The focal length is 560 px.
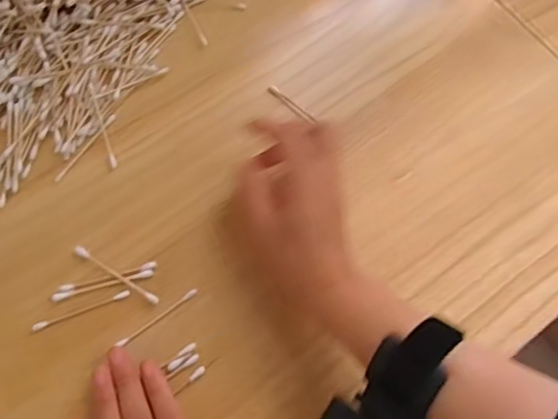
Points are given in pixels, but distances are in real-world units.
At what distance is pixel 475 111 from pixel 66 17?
1.167ft

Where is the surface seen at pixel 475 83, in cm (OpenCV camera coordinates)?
(16.3, -10.9, 51.5)

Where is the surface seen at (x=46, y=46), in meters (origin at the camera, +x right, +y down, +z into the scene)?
(-0.189, -0.132, 0.424)

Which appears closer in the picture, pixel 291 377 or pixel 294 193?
pixel 294 193

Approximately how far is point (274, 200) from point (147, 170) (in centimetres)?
11.5

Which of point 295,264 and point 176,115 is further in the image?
point 176,115

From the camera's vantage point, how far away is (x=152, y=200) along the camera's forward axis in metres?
0.425

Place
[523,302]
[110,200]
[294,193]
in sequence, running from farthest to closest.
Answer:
[523,302] > [110,200] > [294,193]

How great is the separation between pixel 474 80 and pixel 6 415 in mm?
452

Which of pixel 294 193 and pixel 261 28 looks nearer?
pixel 294 193

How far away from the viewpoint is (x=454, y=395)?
1.145 ft

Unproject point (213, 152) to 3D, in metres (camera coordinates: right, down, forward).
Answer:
(-0.054, -0.046, 0.445)

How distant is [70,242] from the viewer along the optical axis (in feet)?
1.301

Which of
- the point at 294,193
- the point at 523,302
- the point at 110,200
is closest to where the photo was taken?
the point at 294,193

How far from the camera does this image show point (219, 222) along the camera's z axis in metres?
0.429

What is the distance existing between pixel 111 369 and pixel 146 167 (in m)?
0.152

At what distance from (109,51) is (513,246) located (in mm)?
356

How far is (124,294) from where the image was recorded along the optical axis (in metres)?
0.398

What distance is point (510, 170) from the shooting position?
50.3cm

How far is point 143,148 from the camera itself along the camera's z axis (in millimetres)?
433

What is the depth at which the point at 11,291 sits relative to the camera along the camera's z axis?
0.379 metres

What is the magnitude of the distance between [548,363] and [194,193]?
783 mm

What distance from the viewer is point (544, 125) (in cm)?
52.2
